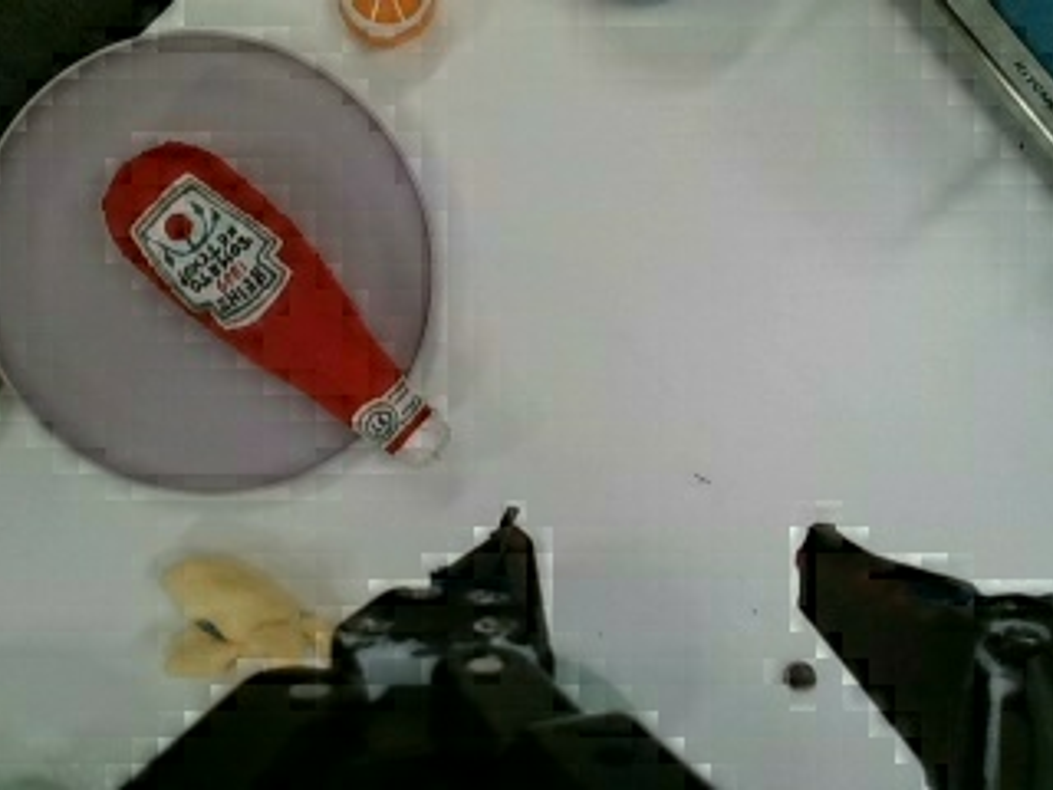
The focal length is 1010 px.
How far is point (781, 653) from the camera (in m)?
0.563
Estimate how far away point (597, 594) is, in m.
0.563
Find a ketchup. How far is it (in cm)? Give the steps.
Position in the image: (258, 288)
Edges: (242, 350), (322, 262)
Size in pixels = sqrt((322 - 242)**2 + (350 - 262)**2) = 119 px
True size ~ 6.2 cm
Distance = focal length * true size / size in pixels = 1010 * 6.2 / 119 = 52.6 cm
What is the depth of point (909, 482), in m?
0.572
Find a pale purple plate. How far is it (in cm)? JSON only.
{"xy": [74, 396], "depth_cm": 54.1}
